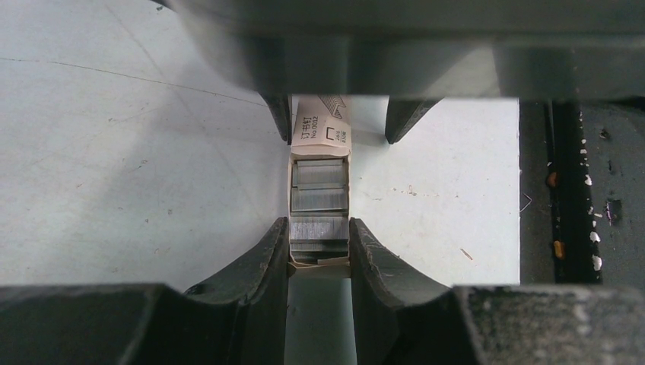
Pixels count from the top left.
Tell me how far into the scene pixel (476, 208) sits, measured from the camera. Give it in inches. Use a full sentence.
As far as I can tell, pixel (476, 208) is 6.5 inches from the camera.
How far does the camera sit from pixel (122, 217)? Give it in inches. Tell me briefly.
Looking through the camera, pixel (122, 217) is about 6.1 inches away.
How distant is pixel (122, 217) from pixel (105, 44)? Give it in inches. Use a full sentence.
Measured in 3D, the distance from pixel (105, 44) to pixel (122, 217) is 5.0 inches.
distance camera pixel (105, 44)
Give it in inches. Tell me briefly.
Pixel (105, 44) sits 8.2 inches from the camera.
Estimate the distance from the camera to pixel (408, 226). Give it in inches. Use a full sentence.
In this image, the depth of pixel (408, 226) is roughly 6.3 inches.
Is pixel (392, 187) nearer than 10 inches to the camera or not? Return a boolean.
true
What's the distance from my viewpoint to pixel (26, 165)? Give it in inches. Use a full sentence.
Relative to the camera, pixel (26, 165) sits at a depth of 6.5 inches.
